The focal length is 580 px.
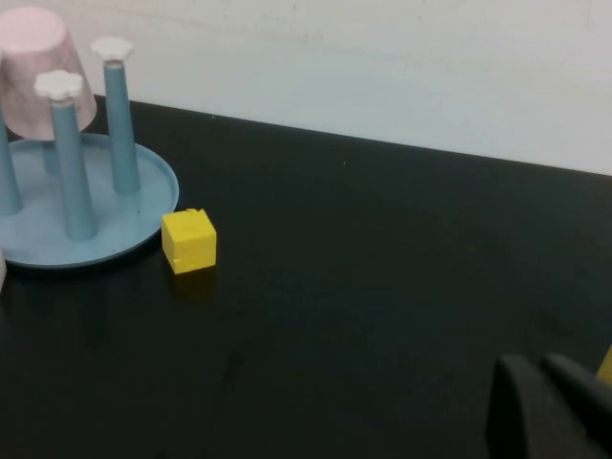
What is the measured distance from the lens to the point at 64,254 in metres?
0.37

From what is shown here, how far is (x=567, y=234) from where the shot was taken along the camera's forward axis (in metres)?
0.47

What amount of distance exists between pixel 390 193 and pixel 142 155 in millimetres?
203

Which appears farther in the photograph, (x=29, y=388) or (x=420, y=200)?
(x=420, y=200)

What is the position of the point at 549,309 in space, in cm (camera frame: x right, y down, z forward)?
(17.4, 5.0, 40.4)

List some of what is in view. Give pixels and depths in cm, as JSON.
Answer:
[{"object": "cup", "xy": [43, 68], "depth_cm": 33.4}, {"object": "stand", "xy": [38, 230], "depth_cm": 38.1}]

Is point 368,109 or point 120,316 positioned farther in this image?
point 368,109

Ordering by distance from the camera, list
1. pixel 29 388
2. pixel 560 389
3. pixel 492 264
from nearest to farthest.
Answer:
1. pixel 560 389
2. pixel 29 388
3. pixel 492 264

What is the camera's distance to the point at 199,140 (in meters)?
0.50

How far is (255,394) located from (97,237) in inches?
6.08

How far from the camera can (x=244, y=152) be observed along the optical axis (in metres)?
0.49

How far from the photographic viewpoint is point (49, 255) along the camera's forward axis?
36.5 centimetres

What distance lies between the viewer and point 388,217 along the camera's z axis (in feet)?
1.49

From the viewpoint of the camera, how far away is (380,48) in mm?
502

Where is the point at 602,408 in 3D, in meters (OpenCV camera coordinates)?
(0.049, 0.028, 0.094)

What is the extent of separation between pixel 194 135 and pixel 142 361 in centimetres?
23.7

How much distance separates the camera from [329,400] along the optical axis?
0.32 metres

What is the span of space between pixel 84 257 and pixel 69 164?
0.193 ft
